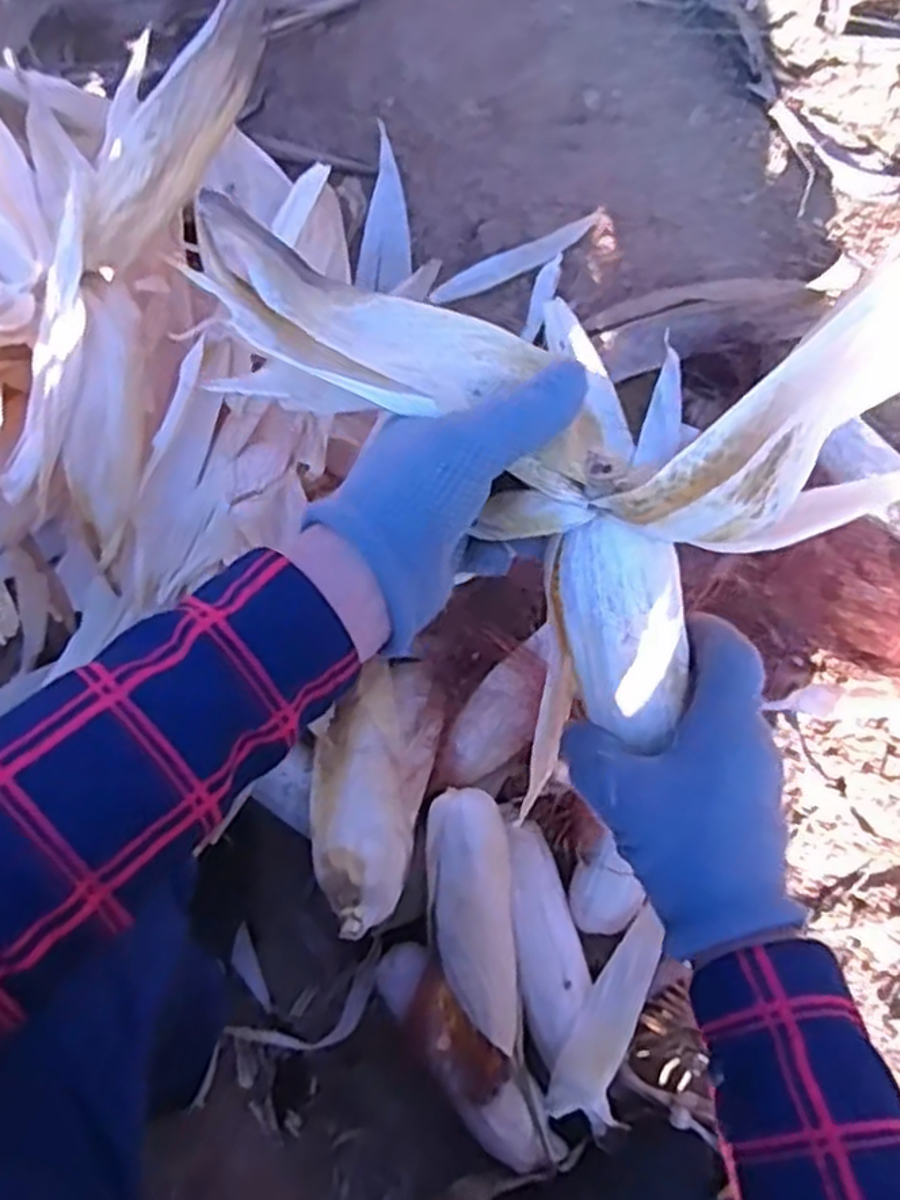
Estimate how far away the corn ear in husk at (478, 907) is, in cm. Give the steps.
Edge pixels: (476, 788), (494, 1047)
Physical span ~ 18.4 cm
Span in the image = sqrt((494 - 476)**2 + (1047 - 788)**2) = 260 px
Focal length ~ 870 px
Distance from the camera = focal length * physical span / span in the image = 870 * 18.4 / 260 = 61.6 cm
